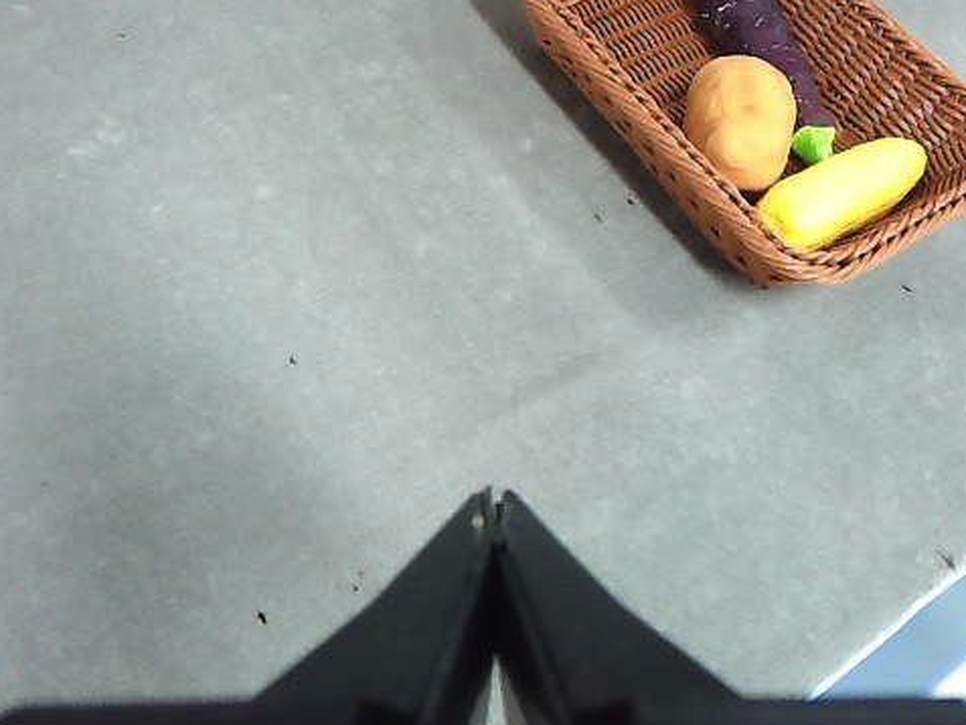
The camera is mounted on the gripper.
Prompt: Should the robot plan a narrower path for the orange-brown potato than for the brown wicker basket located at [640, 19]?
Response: yes

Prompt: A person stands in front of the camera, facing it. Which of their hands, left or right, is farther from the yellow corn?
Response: right

